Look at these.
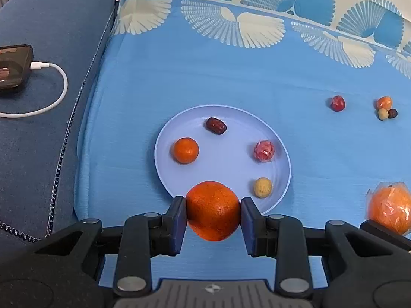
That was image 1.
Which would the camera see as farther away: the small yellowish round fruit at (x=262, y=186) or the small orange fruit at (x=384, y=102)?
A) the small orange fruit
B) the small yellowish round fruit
A
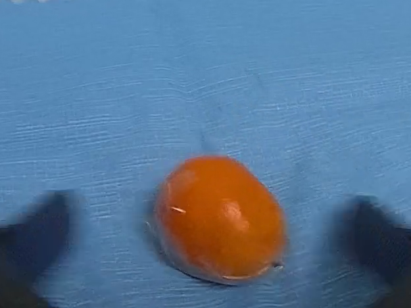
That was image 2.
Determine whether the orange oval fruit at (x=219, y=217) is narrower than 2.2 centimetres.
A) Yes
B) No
B
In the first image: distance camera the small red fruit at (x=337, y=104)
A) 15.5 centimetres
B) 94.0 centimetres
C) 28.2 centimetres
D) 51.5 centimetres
D
